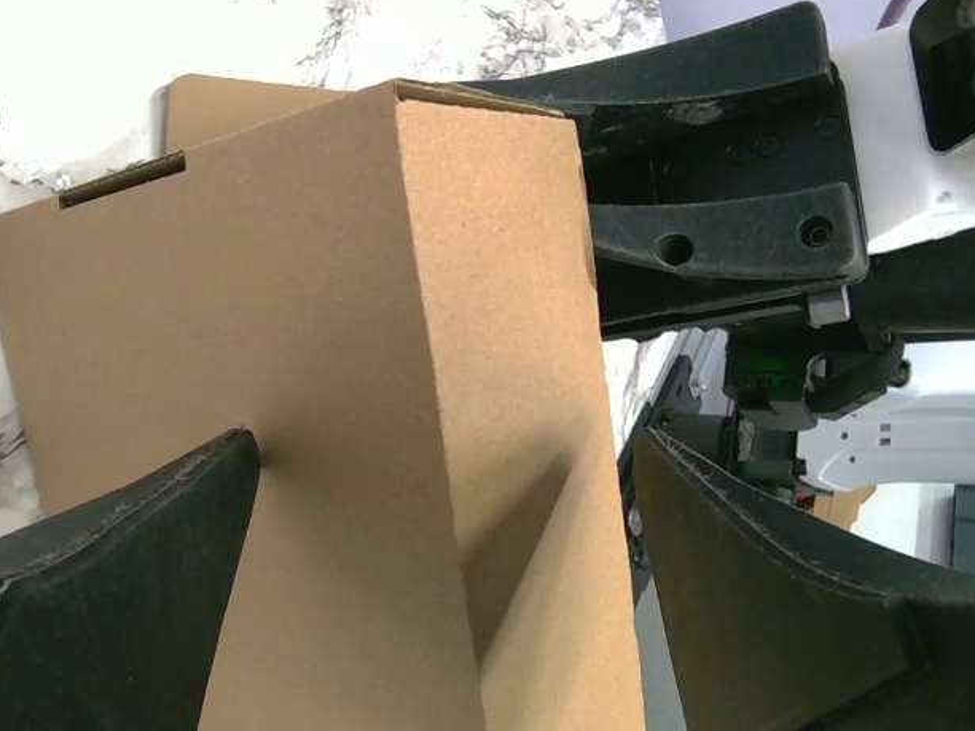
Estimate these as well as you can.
Say whether the paper box at column 317, row 285 is less than 7 cm from the pincer tips.
Yes.
